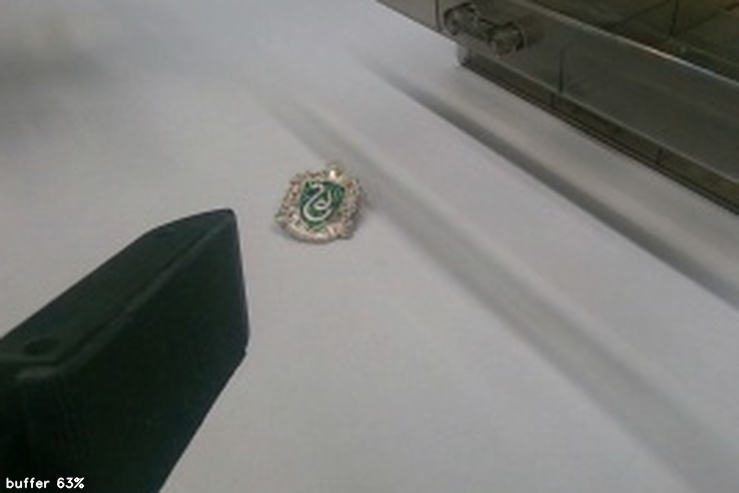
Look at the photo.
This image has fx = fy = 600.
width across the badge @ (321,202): 3.3 centimeters
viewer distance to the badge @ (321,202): 25.5 centimeters
